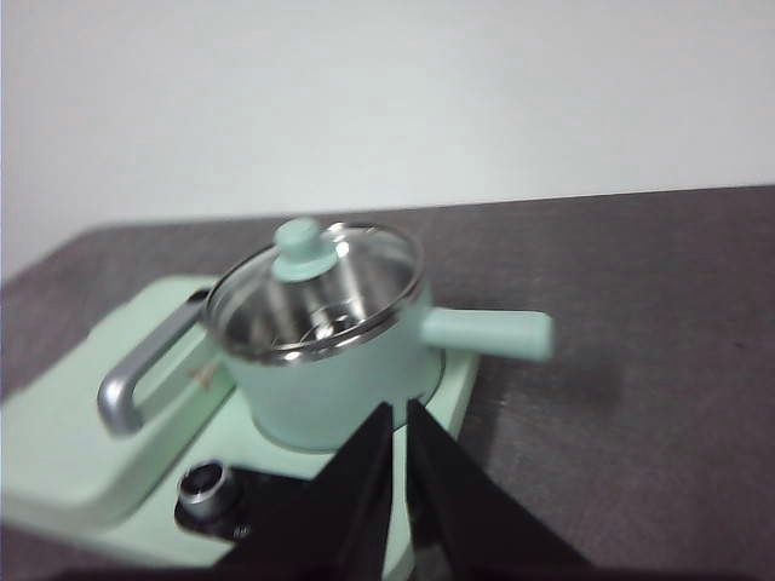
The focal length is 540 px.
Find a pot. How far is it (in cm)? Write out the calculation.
Pixel: (292, 327)
Endpoints: (319, 449), (335, 224)
Size in pixels = √((335 − 319)² + (449 − 224)²) = 226 px
Actual size ≈ 17.2 cm
Depth = focal length × actual size / size in pixels = 540 × 17.2 / 226 = 41.1 cm
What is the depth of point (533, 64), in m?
0.660
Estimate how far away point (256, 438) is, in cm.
39.4
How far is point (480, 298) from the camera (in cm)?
58.1
